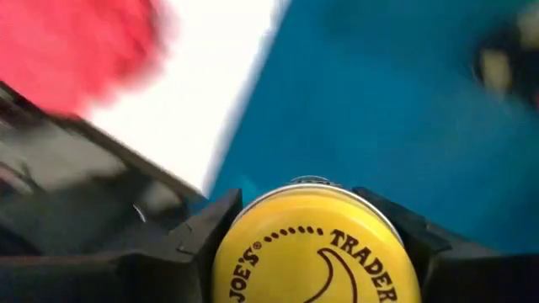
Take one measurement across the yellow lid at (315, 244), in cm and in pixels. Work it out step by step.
Real size ≈ 4.3 cm
Endpoints: (221, 244), (401, 244)
Size in the image = 401 − 221 = 180 px
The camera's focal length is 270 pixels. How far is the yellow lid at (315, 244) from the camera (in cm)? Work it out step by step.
Depth = focal length × real size ÷ size in the image = 270 × 4.3 ÷ 180 = 6.5 cm
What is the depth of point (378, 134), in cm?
20.6
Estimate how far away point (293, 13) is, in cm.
19.1
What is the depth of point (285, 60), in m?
0.205
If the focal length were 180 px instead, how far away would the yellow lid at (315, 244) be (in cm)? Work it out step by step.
Depth = focal length × real size ÷ size in the image = 180 × 4.3 ÷ 180 = 4.3 cm
